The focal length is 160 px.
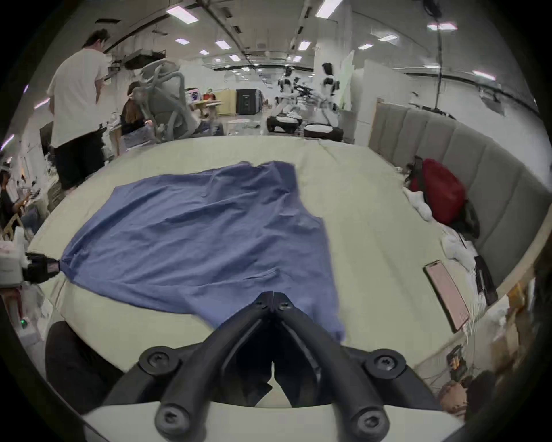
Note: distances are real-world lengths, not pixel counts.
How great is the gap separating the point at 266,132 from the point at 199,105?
2.21 metres

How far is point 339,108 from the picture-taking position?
2560 millimetres

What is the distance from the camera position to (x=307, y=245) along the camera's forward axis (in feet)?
0.91

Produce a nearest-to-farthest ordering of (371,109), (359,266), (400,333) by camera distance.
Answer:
(400,333) < (359,266) < (371,109)

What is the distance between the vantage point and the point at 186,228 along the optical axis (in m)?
0.29

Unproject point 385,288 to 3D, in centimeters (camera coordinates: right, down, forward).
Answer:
(18.0, 11.0, 21.5)

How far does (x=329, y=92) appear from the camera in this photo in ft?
6.70

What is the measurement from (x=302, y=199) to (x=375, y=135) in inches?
35.13

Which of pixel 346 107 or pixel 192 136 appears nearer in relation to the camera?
pixel 192 136

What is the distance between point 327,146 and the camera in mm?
834

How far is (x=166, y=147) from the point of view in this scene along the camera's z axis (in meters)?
0.81

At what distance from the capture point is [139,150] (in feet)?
2.82

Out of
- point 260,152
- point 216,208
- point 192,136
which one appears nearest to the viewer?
point 216,208

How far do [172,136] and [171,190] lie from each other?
100.9 cm

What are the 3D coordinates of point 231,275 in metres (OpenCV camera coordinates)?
(-0.065, 0.080, 0.229)

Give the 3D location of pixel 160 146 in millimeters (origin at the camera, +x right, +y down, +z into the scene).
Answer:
(-783, -504, 855)

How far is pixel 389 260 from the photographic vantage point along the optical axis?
258 millimetres

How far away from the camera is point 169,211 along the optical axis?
0.34 metres

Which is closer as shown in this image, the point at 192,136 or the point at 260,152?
the point at 260,152

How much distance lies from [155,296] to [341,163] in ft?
2.40

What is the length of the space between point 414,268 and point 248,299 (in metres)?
0.32

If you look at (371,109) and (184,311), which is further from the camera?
(371,109)

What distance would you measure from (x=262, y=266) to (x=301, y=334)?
182mm
